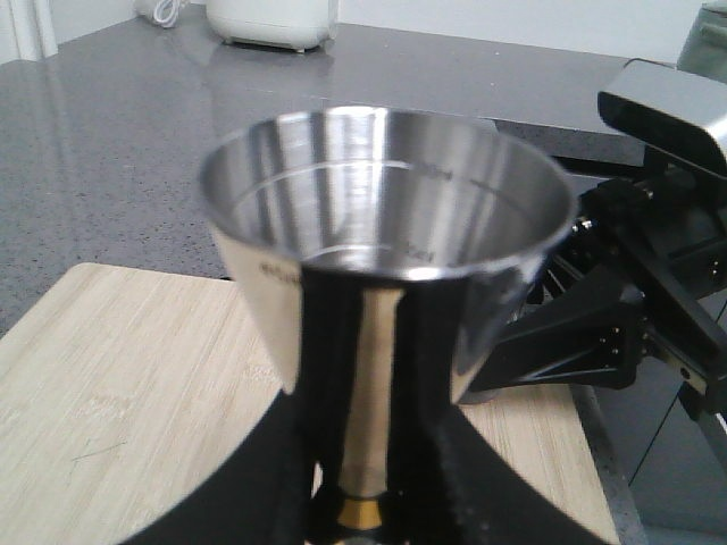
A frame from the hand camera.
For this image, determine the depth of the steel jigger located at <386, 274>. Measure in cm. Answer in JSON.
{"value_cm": 5}
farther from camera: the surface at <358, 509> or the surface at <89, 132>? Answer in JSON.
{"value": "surface at <89, 132>"}
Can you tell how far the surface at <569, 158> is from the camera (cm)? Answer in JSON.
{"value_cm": 77}
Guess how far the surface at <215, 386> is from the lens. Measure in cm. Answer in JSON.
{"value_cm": 26}
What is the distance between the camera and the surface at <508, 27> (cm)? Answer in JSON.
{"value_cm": 123}
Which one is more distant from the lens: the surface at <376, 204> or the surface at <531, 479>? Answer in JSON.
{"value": "surface at <531, 479>"}
